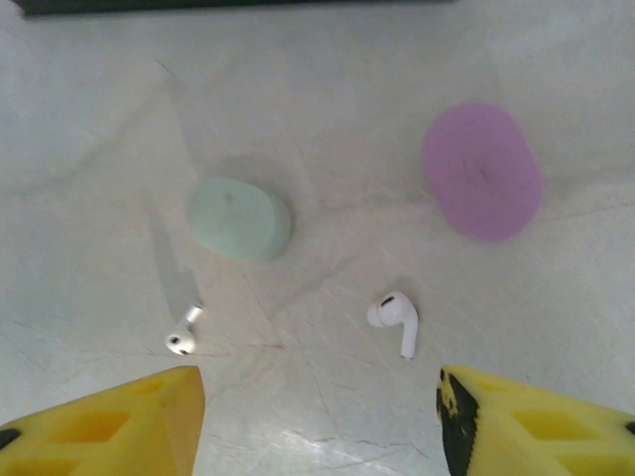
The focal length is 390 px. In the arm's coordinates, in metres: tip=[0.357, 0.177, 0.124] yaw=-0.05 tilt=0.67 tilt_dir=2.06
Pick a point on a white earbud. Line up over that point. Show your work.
White earbud: at (393, 309)
Going straight down, the gripper lands at: (399, 332)
Error right in the image ~ -0.001 m
Error up in the image ~ 0.012 m
Image right, in the arm's axes = (cos(yaw), sin(yaw)) = (cos(-0.05), sin(-0.05)) = (0.999, -0.050)
Image up, in the arm's axes = (-sin(yaw), cos(yaw)) = (0.050, 0.999)
Move = error right * image right + error up * image up = -0.001 * (0.999, -0.050) + 0.012 * (0.050, 0.999) = (0.000, 0.012) m
Target = tip + move = (0.357, 0.177) + (0.000, 0.012) = (0.357, 0.189) m
Distance to move = sqrt(0.000**2 + 0.012**2) = 0.012 m
Lined up to begin with (within 0.02 m)? 0.012 < 0.02, so yes
